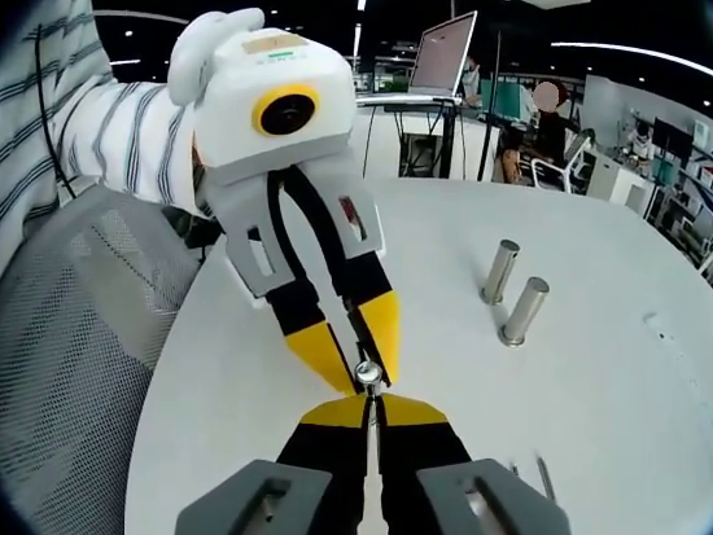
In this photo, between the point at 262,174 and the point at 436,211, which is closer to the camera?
the point at 262,174

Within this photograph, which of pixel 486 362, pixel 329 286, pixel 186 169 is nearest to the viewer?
pixel 186 169

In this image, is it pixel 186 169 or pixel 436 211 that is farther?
pixel 436 211

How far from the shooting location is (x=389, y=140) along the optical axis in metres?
1.848

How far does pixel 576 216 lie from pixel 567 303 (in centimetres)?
34.4

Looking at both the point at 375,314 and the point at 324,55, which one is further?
the point at 375,314

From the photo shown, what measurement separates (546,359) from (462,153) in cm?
200.5

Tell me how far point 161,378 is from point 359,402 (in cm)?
18.8

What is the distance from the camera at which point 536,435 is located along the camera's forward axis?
0.456 ft

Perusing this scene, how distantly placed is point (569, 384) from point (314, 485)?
0.232m

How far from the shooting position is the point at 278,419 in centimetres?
16.2

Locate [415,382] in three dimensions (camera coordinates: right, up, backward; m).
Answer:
(0.043, -0.085, -0.187)

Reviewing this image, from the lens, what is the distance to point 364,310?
130mm

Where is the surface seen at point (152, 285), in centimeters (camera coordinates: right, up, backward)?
(-22.9, -1.9, -24.6)

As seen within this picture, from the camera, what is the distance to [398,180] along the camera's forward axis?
1.743 feet

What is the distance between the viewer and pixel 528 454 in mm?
129

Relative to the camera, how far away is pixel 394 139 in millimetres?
1832

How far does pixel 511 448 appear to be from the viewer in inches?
5.33

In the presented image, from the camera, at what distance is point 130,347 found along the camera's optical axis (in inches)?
7.77

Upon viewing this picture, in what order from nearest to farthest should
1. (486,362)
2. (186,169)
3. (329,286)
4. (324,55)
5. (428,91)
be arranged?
(324,55)
(186,169)
(486,362)
(329,286)
(428,91)

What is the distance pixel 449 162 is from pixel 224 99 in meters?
0.829

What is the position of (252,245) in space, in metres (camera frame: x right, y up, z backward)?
(-0.051, 0.011, -0.126)

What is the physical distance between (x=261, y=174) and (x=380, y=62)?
17.693 ft
